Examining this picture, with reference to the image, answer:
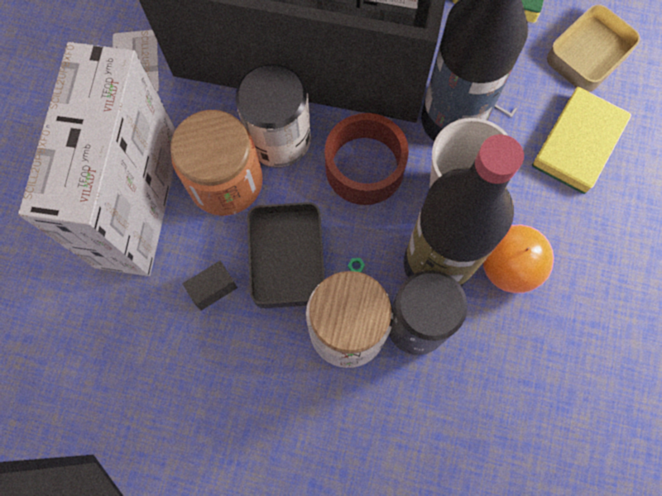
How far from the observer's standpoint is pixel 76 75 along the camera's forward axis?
603 mm

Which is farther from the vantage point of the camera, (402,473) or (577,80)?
(577,80)

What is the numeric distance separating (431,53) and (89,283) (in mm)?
442

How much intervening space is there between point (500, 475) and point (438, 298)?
0.21 meters

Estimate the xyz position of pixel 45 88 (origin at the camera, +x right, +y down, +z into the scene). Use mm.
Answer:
(-346, -194, 813)

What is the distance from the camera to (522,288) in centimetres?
69.8

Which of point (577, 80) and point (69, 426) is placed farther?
point (577, 80)

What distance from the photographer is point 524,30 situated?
1.978 feet

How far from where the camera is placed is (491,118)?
0.80 meters

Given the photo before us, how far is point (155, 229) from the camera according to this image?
29.26 inches

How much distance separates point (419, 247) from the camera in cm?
63.6

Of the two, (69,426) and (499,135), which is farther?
(69,426)

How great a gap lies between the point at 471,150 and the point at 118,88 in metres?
0.36

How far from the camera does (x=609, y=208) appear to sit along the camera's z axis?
767mm

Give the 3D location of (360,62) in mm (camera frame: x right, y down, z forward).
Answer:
(30, -193, 696)

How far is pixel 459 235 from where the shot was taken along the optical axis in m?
0.55

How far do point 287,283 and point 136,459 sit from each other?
242mm

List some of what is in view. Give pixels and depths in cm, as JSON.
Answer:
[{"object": "sponge", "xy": [581, 140], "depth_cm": 76.3}, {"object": "tray", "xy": [592, 48], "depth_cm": 82.0}]
